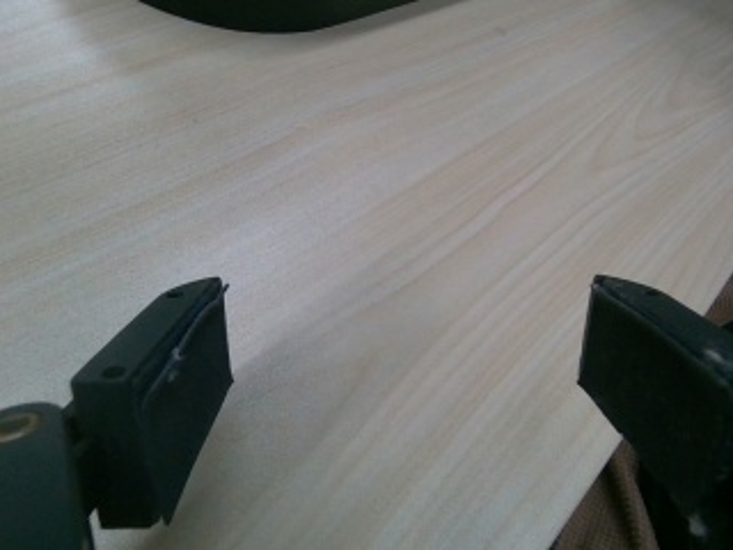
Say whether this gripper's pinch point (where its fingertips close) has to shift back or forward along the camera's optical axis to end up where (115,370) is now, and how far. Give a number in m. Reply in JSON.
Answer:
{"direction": "back", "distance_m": 0.048}

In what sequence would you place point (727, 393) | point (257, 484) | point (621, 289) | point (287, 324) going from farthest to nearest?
point (287, 324), point (257, 484), point (621, 289), point (727, 393)

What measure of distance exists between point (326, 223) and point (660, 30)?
26.2 cm

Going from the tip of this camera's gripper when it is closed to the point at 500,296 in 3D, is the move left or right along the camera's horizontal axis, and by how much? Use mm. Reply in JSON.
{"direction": "right", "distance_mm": 38}

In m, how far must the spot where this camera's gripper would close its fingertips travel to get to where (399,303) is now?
0.042

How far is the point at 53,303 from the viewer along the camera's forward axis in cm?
12.3

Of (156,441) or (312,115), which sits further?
(312,115)

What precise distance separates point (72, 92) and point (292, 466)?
129mm

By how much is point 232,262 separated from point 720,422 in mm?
118

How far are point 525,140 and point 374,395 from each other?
5.14 inches

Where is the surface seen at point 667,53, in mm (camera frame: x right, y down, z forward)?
(171, -126, 284)

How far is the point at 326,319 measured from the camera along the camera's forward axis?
0.145 meters

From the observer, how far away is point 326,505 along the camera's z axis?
12.4cm

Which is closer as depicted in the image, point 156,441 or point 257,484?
point 156,441

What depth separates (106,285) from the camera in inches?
5.09

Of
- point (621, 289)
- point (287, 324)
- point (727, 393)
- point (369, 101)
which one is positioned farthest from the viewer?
point (369, 101)

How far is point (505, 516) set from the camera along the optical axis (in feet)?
0.451

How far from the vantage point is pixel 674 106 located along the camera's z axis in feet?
0.854

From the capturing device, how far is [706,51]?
0.301 m

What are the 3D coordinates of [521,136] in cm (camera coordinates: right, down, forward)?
(6.5, -5.8, 21.0)

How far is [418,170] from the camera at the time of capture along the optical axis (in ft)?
0.599

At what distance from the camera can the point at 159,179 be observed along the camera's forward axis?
0.482 feet

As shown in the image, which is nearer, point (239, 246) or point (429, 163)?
point (239, 246)

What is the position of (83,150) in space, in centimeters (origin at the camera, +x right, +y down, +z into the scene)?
(-8.3, -3.7, 14.3)

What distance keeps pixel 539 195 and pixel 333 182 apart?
0.085 metres

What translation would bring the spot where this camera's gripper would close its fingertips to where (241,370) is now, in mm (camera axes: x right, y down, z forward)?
(-41, 18, 18)

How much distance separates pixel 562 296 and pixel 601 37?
171 millimetres
